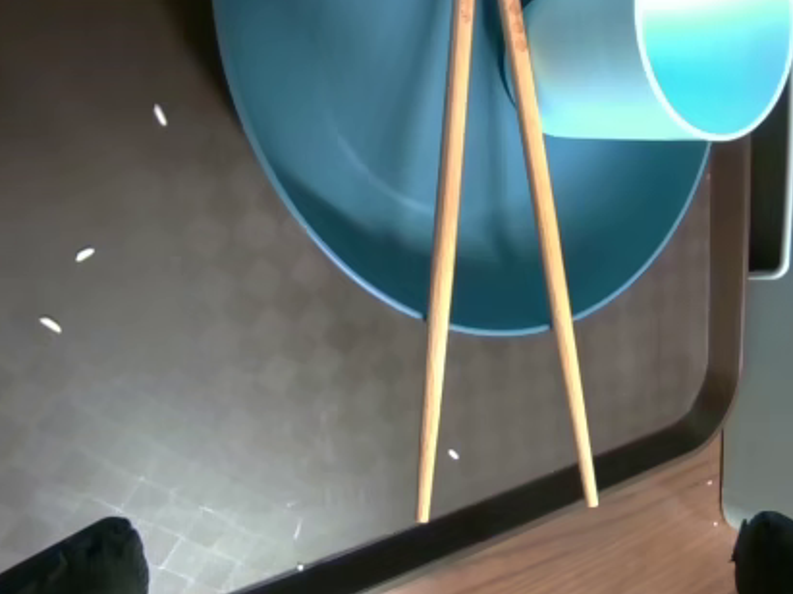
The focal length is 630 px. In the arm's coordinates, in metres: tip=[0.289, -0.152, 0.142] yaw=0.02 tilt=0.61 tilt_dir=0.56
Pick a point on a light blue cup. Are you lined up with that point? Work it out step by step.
Light blue cup: at (664, 53)
Spot straight below the gripper: (216, 364)
Error right in the image ≈ 0.165 m
Error up in the image ≈ 0.119 m
Image right, in the arm's axes = (cos(yaw), sin(yaw)) = (cos(0.02), sin(0.02)) = (1.000, 0.020)
Image up, in the arm's axes = (-sin(yaw), cos(yaw)) = (-0.020, 1.000)
Move = error right × image right + error up × image up = 0.165 × (1.000, 0.020) + 0.119 × (-0.020, 1.000) = (0.163, 0.122) m
Target = tip + move = (0.289, -0.152) + (0.163, 0.122) = (0.452, -0.030) m
Distance to move = √(0.163² + 0.122²) = 0.204 m
Lined up (within 0.02 m)? 0.204 ≥ 0.02, so no
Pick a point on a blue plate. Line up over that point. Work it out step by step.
Blue plate: at (334, 43)
Spot straight below the gripper: (216, 364)
Error right in the image ≈ 0.044 m
Error up in the image ≈ 0.114 m
Image right, in the arm's axes = (cos(yaw), sin(yaw)) = (cos(0.02), sin(0.02)) = (1.000, 0.020)
Image up, in the arm's axes = (-sin(yaw), cos(yaw)) = (-0.020, 1.000)
Move = error right × image right + error up × image up = 0.044 × (1.000, 0.020) + 0.114 × (-0.020, 1.000) = (0.042, 0.115) m
Target = tip + move = (0.289, -0.152) + (0.042, 0.115) = (0.331, -0.037) m
Distance to move = √(0.042² + 0.115²) = 0.122 m
Lined up before moving (within 0.02 m)? 0.122 ≥ 0.02, so no
